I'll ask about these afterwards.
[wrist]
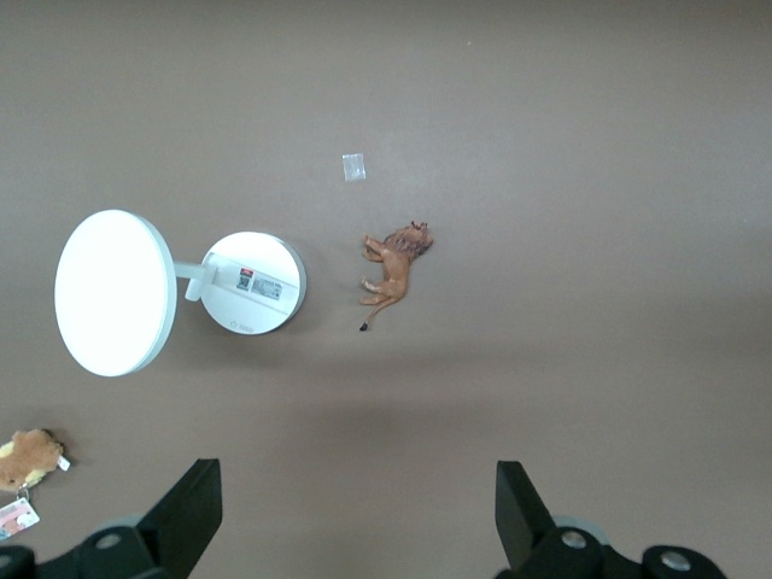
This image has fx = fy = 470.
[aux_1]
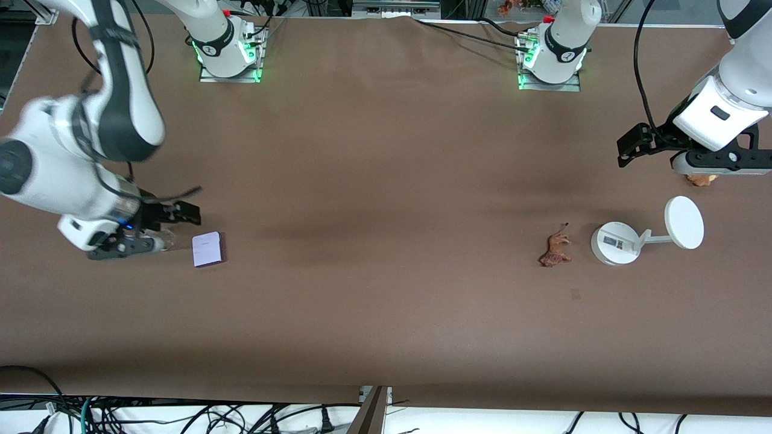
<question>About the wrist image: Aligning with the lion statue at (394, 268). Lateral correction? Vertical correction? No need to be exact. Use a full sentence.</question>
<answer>Move 0.02 meters to the right and 0.06 meters up to align with the lion statue at (394, 268).</answer>
